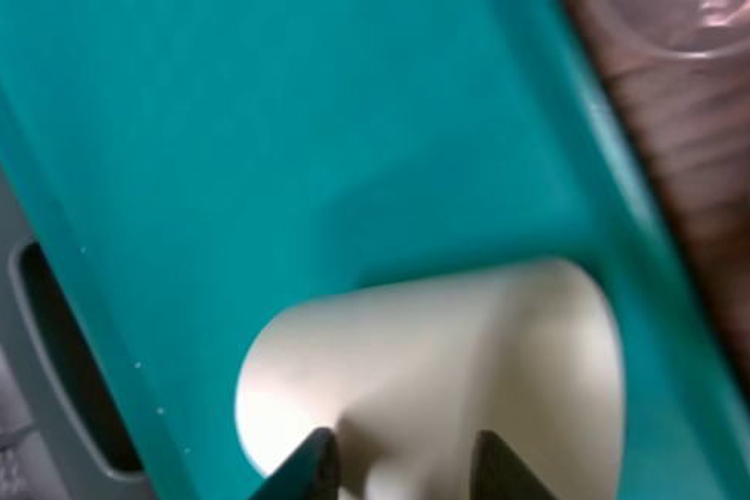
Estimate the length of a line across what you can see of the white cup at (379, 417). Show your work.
True span ≈ 10.0 cm
Edges: (237, 432), (623, 392)
Span in pixels = √((623 − 237)² + (432 − 392)²) = 388 px
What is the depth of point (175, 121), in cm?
21.2
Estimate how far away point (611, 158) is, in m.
0.11
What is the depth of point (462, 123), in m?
0.14
